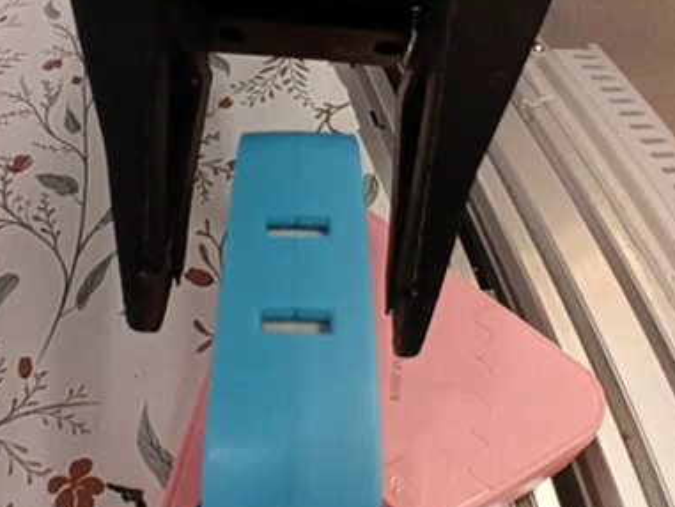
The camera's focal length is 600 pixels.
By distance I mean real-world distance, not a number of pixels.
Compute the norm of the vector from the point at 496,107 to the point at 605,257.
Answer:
16.4 centimetres
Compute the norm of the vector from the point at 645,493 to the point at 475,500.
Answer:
7.7 centimetres
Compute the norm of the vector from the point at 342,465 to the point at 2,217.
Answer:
22.4 centimetres
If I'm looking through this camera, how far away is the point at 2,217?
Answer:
22.4 centimetres
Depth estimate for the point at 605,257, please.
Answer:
23.6 centimetres
